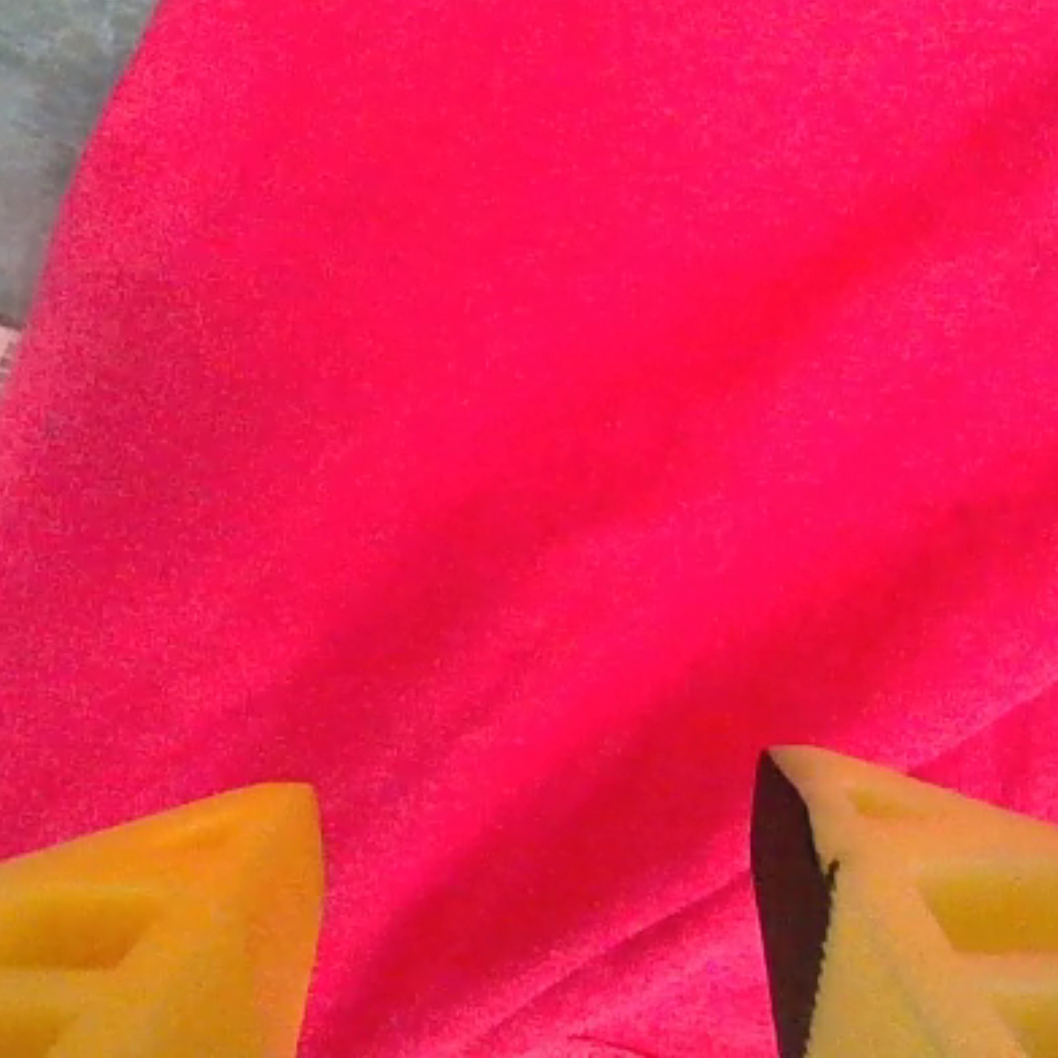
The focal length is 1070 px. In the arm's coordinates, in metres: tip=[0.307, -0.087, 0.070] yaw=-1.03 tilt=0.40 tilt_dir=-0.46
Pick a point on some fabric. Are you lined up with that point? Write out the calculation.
Fabric: pixel (711, 263)
Where the gripper would land: (400, 576)
Error right in the image ≈ 0.046 m
Error up in the image ≈ 0.041 m
Image right, in the arm's axes = (cos(yaw), sin(yaw)) = (cos(-1.03), sin(-1.03)) = (0.515, -0.857)
Image up, in the arm's axes = (-sin(yaw), cos(yaw)) = (0.857, 0.515)
Move = error right * image right + error up * image up = 0.046 * (0.515, -0.857) + 0.041 * (0.857, 0.515) = (0.059, -0.018) m
New position = tip + move = (0.307, -0.087) + (0.059, -0.018) = (0.366, -0.105) m
Length of the move = sqrt(0.059^2 + (-0.018)^2) = 0.062 m
Lined up (within 0.02 m)? 0.062 >= 0.02, so no
